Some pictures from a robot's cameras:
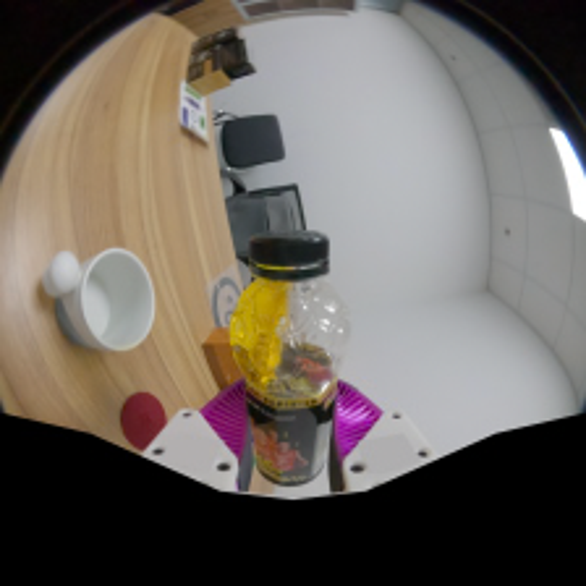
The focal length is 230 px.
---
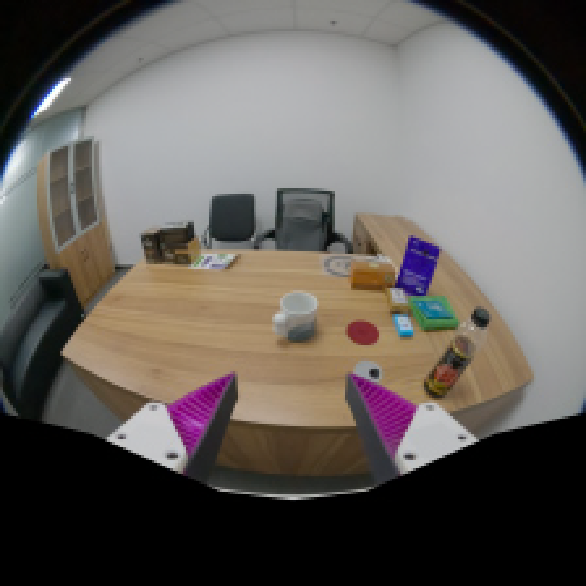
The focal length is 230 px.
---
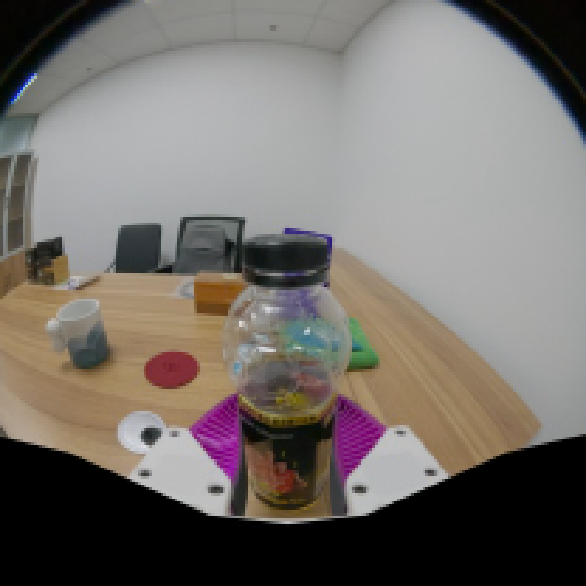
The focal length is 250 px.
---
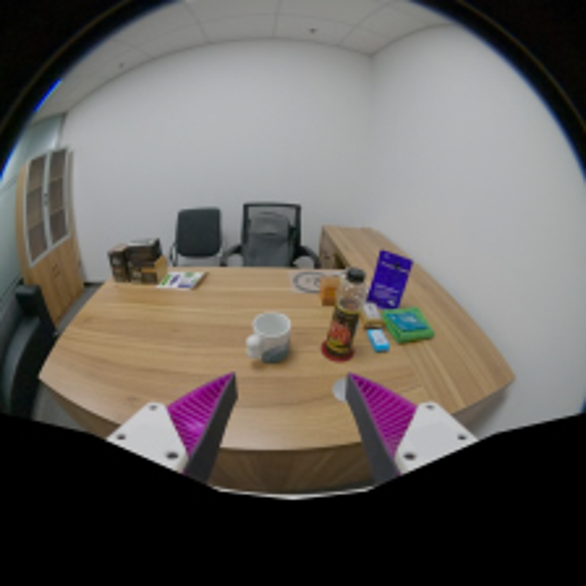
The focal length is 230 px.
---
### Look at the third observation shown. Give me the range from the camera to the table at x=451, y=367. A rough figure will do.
approximately 41 centimeters

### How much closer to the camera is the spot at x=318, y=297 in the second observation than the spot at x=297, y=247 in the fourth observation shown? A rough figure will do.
92 centimeters

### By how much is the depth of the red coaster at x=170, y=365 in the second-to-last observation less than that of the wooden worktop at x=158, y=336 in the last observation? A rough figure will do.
22 centimeters

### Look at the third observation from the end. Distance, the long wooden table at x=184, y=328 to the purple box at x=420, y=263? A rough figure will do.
approximately 76 centimeters

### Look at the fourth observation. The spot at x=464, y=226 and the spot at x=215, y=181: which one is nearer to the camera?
the spot at x=464, y=226

